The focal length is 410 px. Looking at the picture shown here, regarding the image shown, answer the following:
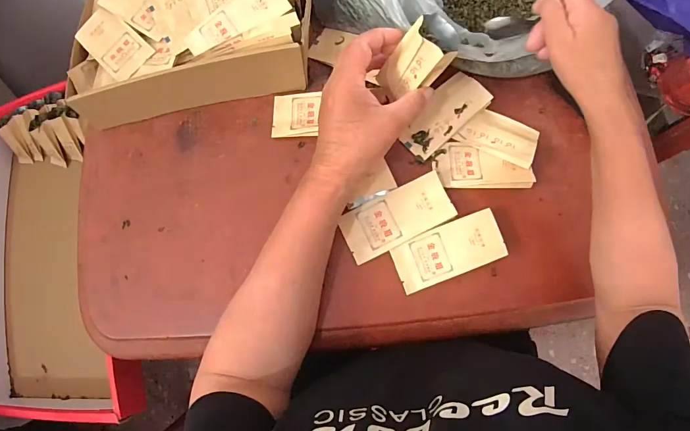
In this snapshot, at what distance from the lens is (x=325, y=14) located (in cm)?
44.4

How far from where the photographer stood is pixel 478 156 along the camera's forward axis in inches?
16.41

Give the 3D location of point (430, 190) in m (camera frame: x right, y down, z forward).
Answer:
(0.086, -0.026, 0.402)

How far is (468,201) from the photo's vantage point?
411 mm

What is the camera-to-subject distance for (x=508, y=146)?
1.338 feet

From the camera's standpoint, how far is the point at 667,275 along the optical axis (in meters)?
0.28

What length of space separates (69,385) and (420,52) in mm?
732

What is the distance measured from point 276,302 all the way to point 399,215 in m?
0.15

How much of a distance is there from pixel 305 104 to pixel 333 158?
0.421ft

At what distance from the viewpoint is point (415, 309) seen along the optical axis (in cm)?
39.8

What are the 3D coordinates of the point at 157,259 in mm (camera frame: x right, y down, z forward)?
(-202, 42, 399)

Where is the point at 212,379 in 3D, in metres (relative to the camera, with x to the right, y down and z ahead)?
(-0.118, 0.136, 0.315)

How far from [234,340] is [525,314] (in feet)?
0.99

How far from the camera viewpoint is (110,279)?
1.303 feet

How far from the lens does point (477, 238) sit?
15.34 inches

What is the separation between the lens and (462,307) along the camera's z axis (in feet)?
1.31

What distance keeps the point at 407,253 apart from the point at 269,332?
6.19 inches

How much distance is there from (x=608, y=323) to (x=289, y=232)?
0.31 m
